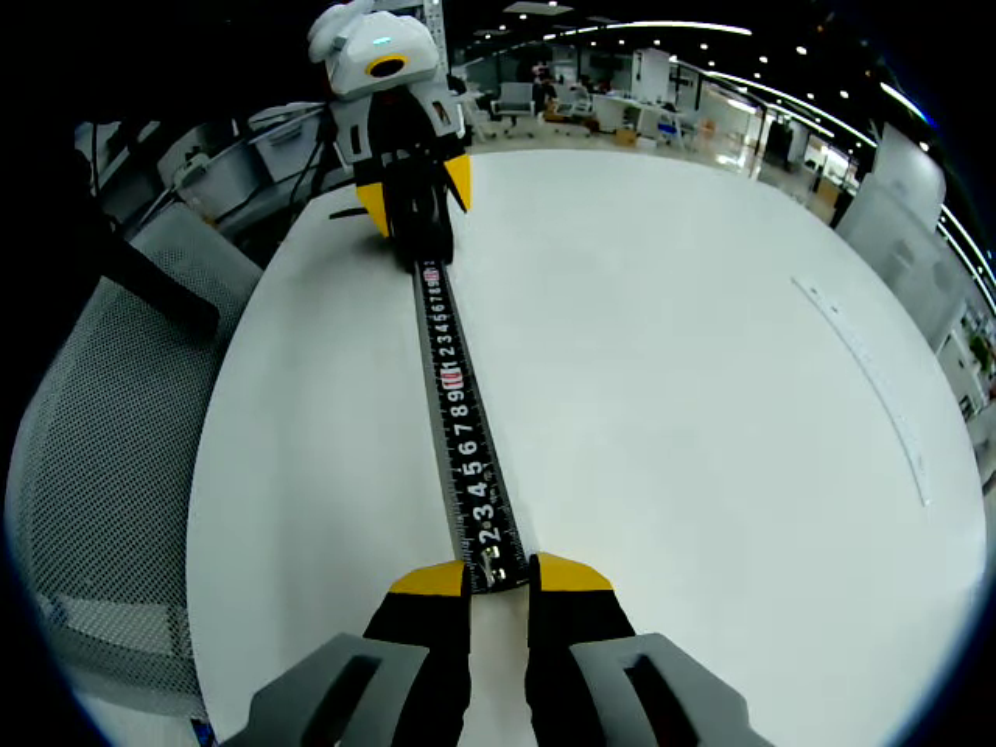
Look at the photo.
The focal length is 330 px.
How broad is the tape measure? ~2.6 centimeters
